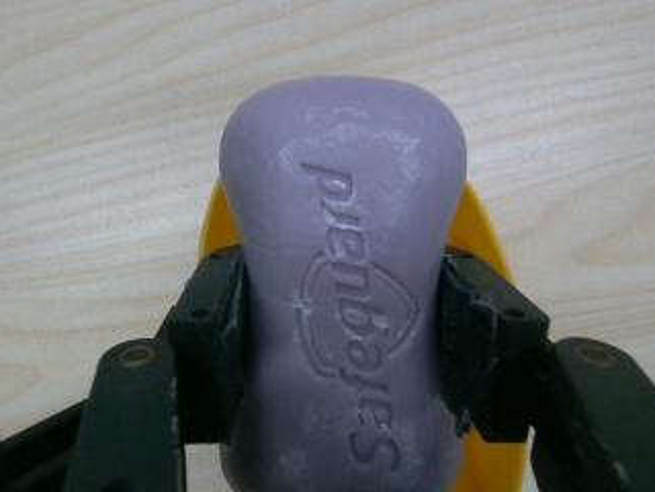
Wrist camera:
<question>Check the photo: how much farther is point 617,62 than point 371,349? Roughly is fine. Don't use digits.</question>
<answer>four inches</answer>
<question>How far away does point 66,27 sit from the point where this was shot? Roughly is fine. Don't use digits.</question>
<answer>seven inches</answer>
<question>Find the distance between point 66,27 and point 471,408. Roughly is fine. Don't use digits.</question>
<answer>seven inches</answer>
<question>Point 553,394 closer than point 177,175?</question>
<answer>yes</answer>
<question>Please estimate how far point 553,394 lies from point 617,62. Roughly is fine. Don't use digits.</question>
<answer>six inches</answer>
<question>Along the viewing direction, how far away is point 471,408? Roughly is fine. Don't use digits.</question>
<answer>three inches</answer>
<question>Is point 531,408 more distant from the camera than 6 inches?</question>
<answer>no</answer>
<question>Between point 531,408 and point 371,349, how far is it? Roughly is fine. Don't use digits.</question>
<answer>one inch</answer>
